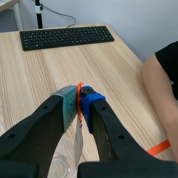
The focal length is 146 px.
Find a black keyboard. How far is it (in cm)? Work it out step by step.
Pixel: (66, 36)
Opposite edges: (21, 41), (110, 33)
Size in the image = √((110 - 21)² + (41 - 33)²) = 89 px
True size ≈ 40.6 cm
Depth = focal length × true size / size in the image = 146 × 40.6 / 89 = 66.6 cm
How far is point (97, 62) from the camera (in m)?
0.591
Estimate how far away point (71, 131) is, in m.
0.399
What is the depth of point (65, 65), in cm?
55.3
